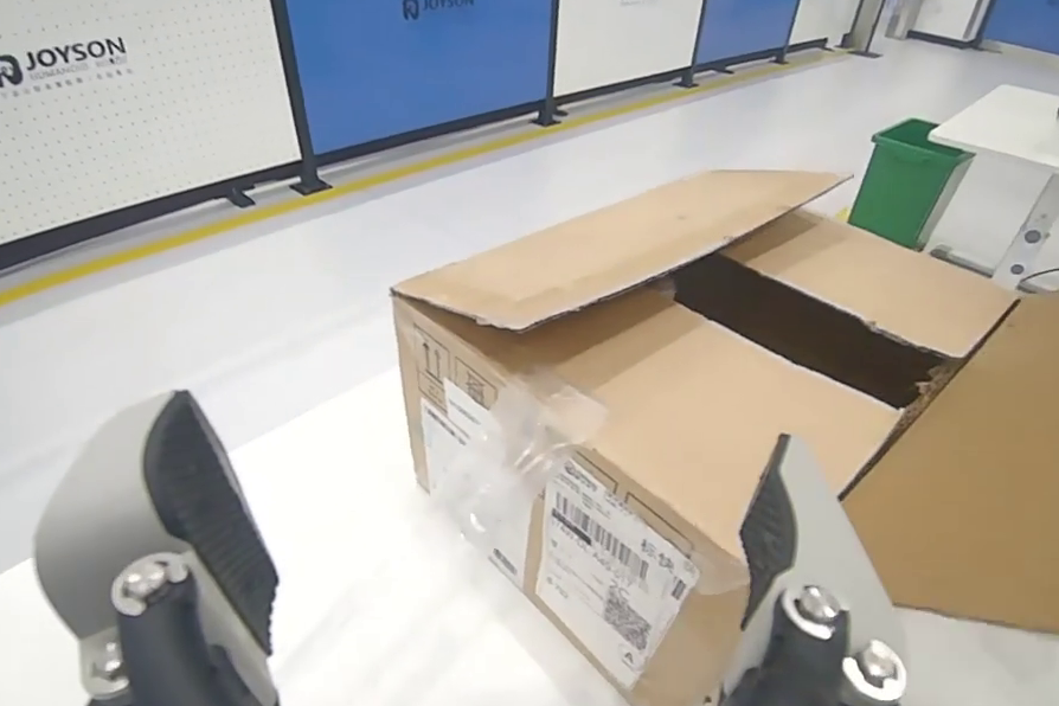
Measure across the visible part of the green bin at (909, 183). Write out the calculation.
Actual size ~ 24.8 cm
Edge pixels: (870, 163), (947, 201)
Size in the image = sqrt((947 - 870)**2 + (201 - 163)**2) = 86 px
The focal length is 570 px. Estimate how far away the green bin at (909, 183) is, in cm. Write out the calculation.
Depth = focal length * actual size / size in the image = 570 * 24.8 / 86 = 164.4 cm
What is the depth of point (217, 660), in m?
0.07
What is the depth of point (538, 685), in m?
0.32
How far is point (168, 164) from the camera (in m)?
2.06
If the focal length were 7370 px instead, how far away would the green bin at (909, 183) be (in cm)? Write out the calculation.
Depth = focal length * actual size / size in the image = 7370 * 24.8 / 86 = 2125.3 cm
